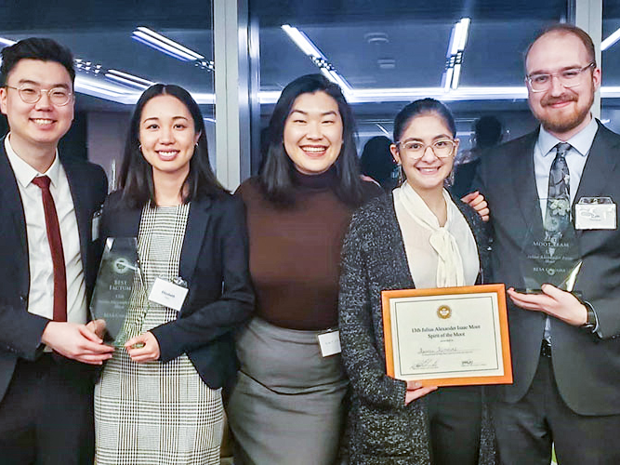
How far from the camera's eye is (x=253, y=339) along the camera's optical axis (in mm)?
2029

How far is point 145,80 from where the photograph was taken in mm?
3249

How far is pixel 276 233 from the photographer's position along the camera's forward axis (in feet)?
6.60

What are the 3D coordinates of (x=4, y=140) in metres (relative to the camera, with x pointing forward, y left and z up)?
(1.93, 0.97, 0.29)

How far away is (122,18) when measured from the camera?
3.26 metres

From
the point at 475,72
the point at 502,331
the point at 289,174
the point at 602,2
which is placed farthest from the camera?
the point at 475,72

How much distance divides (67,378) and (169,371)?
12.7 inches

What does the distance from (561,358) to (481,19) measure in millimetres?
2007

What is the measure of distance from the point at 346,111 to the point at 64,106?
0.91 metres

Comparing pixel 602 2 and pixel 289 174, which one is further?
pixel 602 2

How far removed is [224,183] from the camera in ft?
9.65

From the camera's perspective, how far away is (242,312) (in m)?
1.93

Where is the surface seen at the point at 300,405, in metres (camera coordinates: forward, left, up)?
(2.01, 0.03, -0.57)

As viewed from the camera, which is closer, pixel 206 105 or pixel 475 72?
pixel 206 105

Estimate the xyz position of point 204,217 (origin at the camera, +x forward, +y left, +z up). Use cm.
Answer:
(192, 33, 5)

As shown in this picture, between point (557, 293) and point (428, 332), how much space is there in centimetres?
39

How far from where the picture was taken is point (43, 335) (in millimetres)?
1745

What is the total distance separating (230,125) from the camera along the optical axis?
291cm

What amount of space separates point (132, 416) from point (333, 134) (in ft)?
3.61

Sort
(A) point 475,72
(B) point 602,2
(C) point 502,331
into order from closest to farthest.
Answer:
(C) point 502,331
(B) point 602,2
(A) point 475,72

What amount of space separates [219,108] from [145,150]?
1048 millimetres

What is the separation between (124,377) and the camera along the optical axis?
1.88 meters

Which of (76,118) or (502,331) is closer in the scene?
(502,331)
